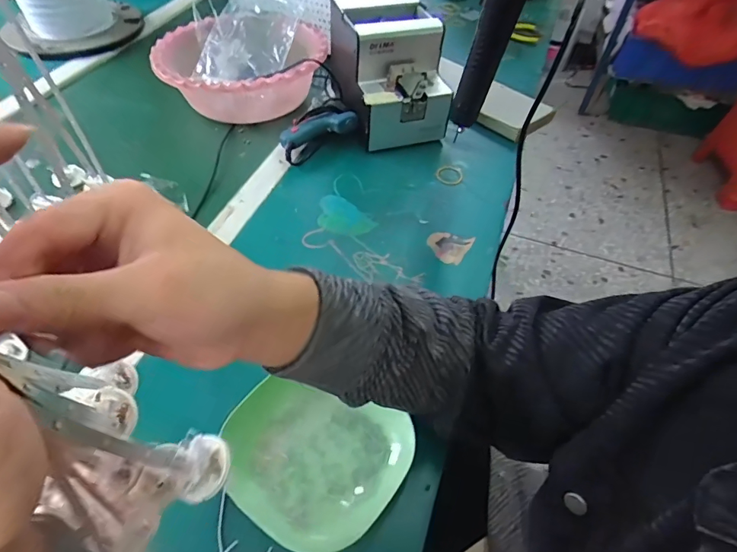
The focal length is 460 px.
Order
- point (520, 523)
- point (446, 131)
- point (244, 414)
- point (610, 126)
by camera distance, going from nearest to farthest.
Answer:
1. point (244, 414)
2. point (520, 523)
3. point (446, 131)
4. point (610, 126)

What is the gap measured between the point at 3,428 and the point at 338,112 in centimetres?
60.5

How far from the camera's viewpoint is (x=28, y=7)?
0.818 meters

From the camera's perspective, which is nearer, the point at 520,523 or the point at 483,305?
the point at 483,305

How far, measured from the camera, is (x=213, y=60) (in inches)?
29.34

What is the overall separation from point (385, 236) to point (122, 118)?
50.0 cm

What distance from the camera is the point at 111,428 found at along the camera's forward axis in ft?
0.941

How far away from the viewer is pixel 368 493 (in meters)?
0.364

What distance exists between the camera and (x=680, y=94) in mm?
2035

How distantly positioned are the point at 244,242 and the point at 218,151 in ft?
0.678

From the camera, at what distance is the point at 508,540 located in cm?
47.6

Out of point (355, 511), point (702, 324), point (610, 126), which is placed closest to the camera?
point (702, 324)

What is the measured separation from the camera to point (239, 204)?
58.4 centimetres

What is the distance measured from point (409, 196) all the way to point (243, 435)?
36.4cm

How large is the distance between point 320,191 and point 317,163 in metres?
0.054

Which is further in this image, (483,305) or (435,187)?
(435,187)

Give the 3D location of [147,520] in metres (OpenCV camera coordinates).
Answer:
(-0.134, 0.149, 0.277)

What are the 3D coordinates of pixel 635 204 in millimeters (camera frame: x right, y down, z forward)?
(1079, -288, 1842)

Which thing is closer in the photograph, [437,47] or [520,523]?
[520,523]

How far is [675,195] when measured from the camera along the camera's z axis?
1864 mm

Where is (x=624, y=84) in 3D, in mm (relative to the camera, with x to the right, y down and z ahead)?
(1179, -881, 2096)

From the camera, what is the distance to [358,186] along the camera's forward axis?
0.609 metres

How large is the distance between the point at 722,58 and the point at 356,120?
1995mm
